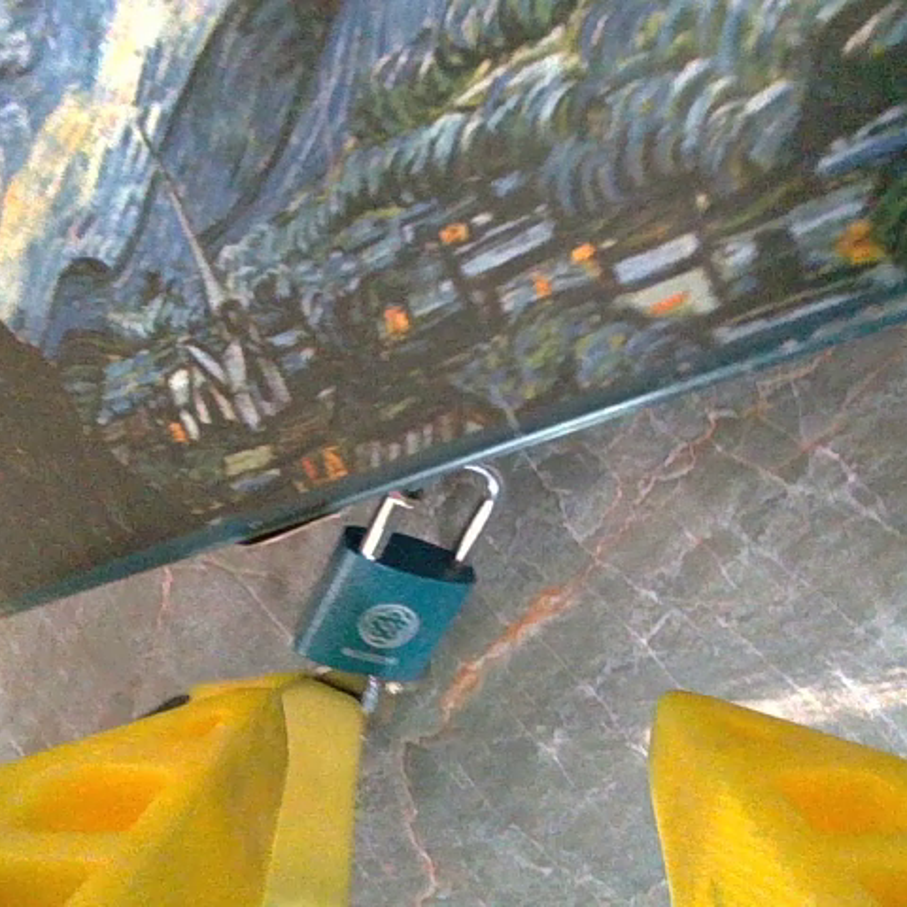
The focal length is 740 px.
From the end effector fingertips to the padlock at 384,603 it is 3.5cm.
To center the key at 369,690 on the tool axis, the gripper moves 1.9cm left and 3.0cm down.
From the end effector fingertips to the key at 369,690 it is 5.1cm.
